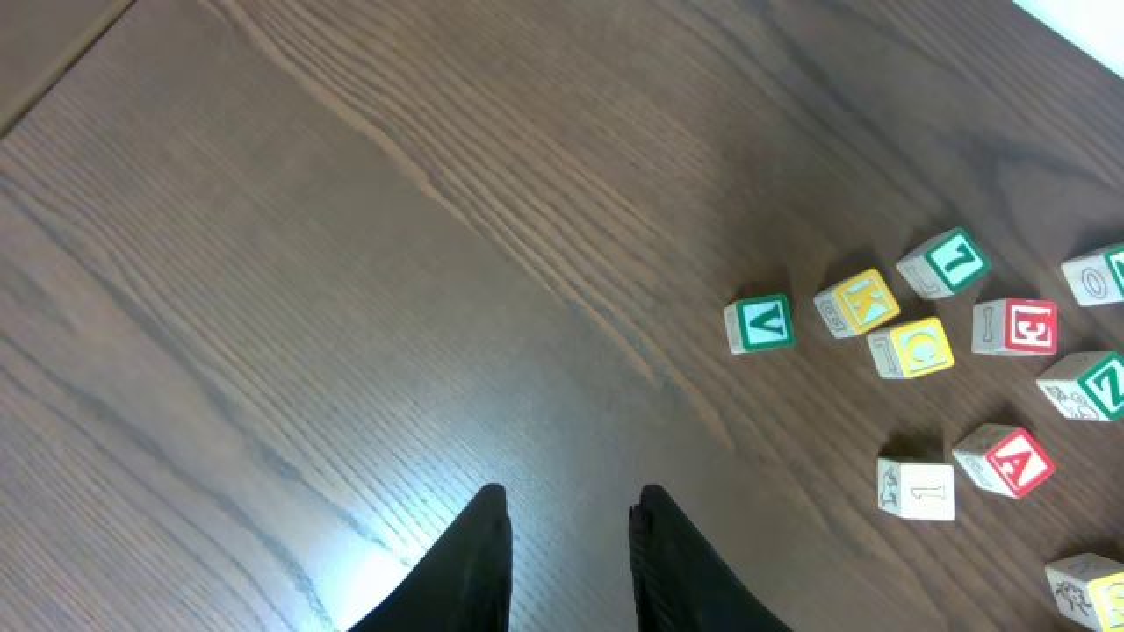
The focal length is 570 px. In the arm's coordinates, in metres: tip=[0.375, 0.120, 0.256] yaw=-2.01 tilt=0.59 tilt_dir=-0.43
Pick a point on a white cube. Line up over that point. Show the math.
White cube: at (915, 483)
Spot straight below the gripper: (568, 427)
Error right in the image ≈ 0.196 m
Error up in the image ≈ -0.028 m
Image right, in the arm's axes = (cos(yaw), sin(yaw)) = (cos(-2.01), sin(-2.01)) = (-0.425, -0.905)
Image up, in the arm's axes = (-sin(yaw), cos(yaw)) = (0.905, -0.425)
Move = error right · image right + error up · image up = 0.196 · (-0.425, -0.905) + (-0.028) · (0.905, -0.425) = (-0.109, -0.165) m
Goal = tip + move = (0.375, 0.120) + (-0.109, -0.165) = (0.266, -0.045) m
Distance to move = √((-0.109)² + (-0.165)²) = 0.198 m
Lined up before the move (within 0.02 m)? 0.198 ≥ 0.02, so no
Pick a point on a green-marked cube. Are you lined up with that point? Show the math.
Green-marked cube: at (759, 316)
Spot straight below the gripper: (568, 427)
Error right in the image ≈ 0.111 m
Error up in the image ≈ 0.065 m
Image right, in the arm's axes = (cos(yaw), sin(yaw)) = (cos(-2.01), sin(-2.01)) = (-0.425, -0.905)
Image up, in the arm's axes = (-sin(yaw), cos(yaw)) = (0.905, -0.425)
Move = error right · image right + error up · image up = 0.111 · (-0.425, -0.905) + 0.065 · (0.905, -0.425) = (0.012, -0.128) m
Goal = tip + move = (0.375, 0.120) + (0.012, -0.128) = (0.387, -0.008) m
Distance to move = √(0.012² + (-0.128)²) = 0.129 m
Lined up (within 0.02 m)? 0.129 ≥ 0.02, so no
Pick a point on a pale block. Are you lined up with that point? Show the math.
Pale block: at (1095, 271)
Spot straight below the gripper: (568, 427)
Error right in the image ≈ 0.315 m
Error up in the image ≈ 0.095 m
Image right, in the arm's axes = (cos(yaw), sin(yaw)) = (cos(-2.01), sin(-2.01)) = (-0.425, -0.905)
Image up, in the arm's axes = (-sin(yaw), cos(yaw)) = (0.905, -0.425)
Move = error right · image right + error up · image up = 0.315 · (-0.425, -0.905) + 0.095 · (0.905, -0.425) = (-0.048, -0.325) m
Goal = tip + move = (0.375, 0.120) + (-0.048, -0.325) = (0.327, -0.205) m
Distance to move = √((-0.048)² + (-0.325)²) = 0.329 m
Lined up (within 0.02 m)? 0.329 ≥ 0.02, so no
